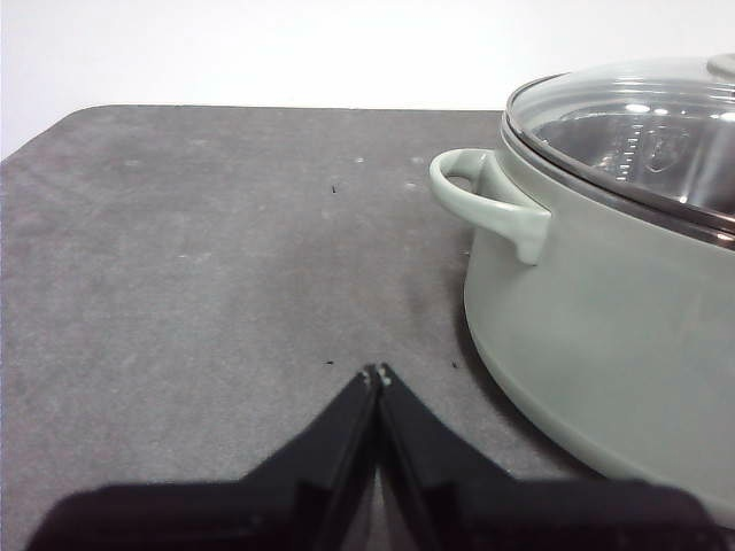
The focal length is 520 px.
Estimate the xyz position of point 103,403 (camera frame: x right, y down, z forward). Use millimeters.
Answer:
(-141, 66, 271)

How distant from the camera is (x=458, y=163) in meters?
0.251

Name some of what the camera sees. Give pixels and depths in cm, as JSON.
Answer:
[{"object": "lid", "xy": [643, 126], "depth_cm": 32.4}]

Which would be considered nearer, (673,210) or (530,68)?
(673,210)

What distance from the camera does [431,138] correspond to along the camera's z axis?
0.637 metres

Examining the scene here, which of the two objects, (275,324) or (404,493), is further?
(275,324)

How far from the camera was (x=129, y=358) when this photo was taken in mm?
299

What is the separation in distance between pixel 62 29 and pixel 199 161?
0.999ft

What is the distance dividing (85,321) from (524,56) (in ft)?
2.084

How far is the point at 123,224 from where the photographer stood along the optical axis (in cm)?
43.0

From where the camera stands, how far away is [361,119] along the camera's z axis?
69.1 centimetres

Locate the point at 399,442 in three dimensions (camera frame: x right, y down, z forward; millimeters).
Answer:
(4, 29, 91)

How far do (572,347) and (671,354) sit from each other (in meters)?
0.038

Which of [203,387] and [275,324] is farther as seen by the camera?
[275,324]

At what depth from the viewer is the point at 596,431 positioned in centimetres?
21.6

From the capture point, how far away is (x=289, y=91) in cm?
71.8

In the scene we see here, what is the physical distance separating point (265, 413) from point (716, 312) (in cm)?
20.3

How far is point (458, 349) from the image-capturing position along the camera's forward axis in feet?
1.033
